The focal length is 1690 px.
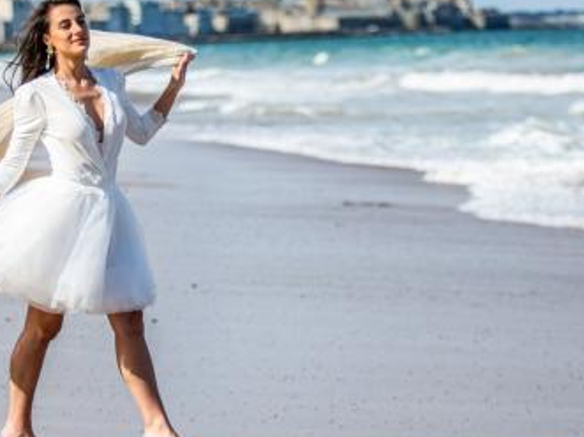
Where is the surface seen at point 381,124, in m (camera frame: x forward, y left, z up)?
(26.71, -1.43, 1.50)

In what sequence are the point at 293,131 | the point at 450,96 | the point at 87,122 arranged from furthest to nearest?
1. the point at 450,96
2. the point at 293,131
3. the point at 87,122

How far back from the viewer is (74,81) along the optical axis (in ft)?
17.3

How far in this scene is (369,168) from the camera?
18.1 m

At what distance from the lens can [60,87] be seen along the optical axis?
5234 millimetres

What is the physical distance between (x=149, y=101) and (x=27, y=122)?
97.9 feet

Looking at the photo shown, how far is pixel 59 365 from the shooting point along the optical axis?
6.69m

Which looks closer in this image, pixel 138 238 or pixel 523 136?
pixel 138 238

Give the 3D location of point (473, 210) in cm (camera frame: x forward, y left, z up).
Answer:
(1344, -145, 6)

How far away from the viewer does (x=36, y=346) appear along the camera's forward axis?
5.36 meters

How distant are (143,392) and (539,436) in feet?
4.57

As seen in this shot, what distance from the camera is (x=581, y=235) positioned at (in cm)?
1176

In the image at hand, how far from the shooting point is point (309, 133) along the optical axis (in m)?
24.5

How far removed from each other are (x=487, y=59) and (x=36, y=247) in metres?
61.3

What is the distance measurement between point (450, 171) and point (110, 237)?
39.5 feet

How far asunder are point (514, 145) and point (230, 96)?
20719 millimetres

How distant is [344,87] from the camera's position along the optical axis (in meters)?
44.9

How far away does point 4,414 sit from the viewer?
19.1 ft

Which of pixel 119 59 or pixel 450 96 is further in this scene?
pixel 450 96

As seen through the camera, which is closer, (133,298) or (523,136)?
(133,298)

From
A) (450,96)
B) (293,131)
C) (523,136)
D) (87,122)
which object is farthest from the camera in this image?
(450,96)

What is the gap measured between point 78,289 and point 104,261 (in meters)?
0.12

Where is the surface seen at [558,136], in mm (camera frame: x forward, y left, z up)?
(21236, -3358, 1034)
